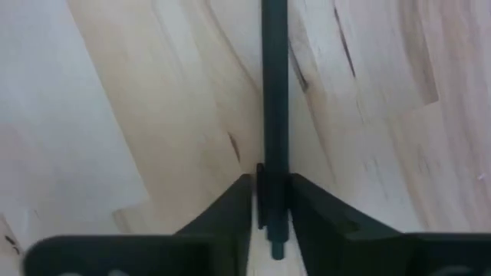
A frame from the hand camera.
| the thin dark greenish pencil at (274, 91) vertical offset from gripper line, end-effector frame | Up by 1.6 inches |
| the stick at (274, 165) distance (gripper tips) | 0.8 inches |
